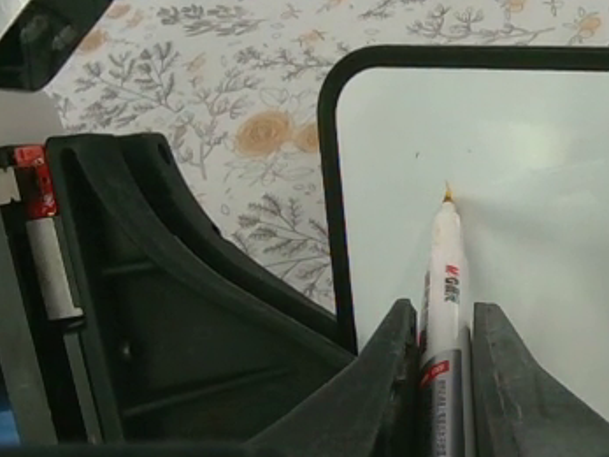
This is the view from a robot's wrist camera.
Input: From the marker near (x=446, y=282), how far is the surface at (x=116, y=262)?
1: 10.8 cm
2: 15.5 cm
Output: 1
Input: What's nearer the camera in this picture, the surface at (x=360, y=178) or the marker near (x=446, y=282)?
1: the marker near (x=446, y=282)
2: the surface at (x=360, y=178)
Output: 1
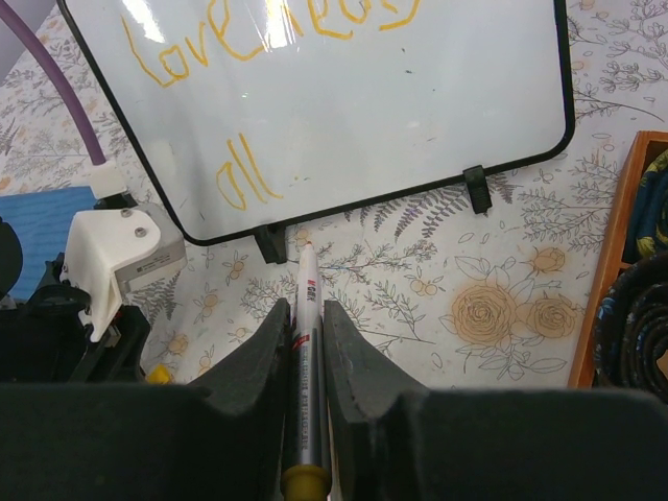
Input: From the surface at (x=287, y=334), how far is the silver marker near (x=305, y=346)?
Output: 0.8 cm
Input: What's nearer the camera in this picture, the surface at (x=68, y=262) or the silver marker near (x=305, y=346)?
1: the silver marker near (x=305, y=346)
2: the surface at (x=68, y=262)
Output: 1
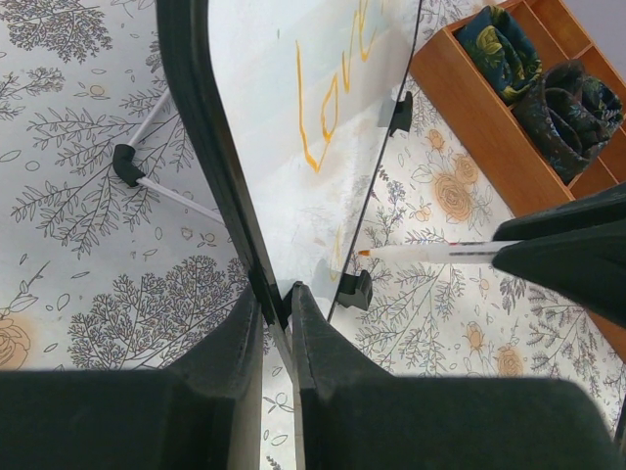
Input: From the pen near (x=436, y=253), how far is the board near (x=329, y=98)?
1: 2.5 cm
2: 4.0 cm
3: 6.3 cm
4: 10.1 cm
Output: 4
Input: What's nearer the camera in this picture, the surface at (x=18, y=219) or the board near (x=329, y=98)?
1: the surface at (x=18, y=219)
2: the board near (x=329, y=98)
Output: 2
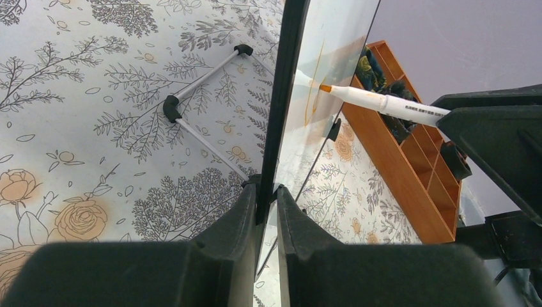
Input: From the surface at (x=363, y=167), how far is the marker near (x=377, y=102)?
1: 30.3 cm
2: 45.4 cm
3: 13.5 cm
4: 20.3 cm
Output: 1
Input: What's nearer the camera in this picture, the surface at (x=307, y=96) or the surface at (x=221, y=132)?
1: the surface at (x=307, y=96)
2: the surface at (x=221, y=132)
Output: 1
